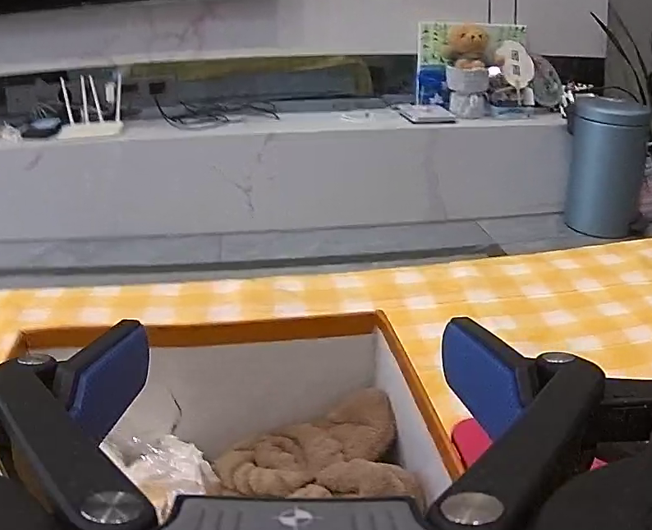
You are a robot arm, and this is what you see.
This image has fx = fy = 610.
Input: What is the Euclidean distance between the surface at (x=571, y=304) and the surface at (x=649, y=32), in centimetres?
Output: 197.5
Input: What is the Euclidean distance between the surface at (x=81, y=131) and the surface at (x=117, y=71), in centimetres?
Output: 24.5
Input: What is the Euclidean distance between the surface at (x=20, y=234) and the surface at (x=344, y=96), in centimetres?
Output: 114.6
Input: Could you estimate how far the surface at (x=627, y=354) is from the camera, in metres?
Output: 0.506
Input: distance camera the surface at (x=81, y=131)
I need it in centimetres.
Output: 173.3
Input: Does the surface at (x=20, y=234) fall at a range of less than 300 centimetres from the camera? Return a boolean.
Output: True
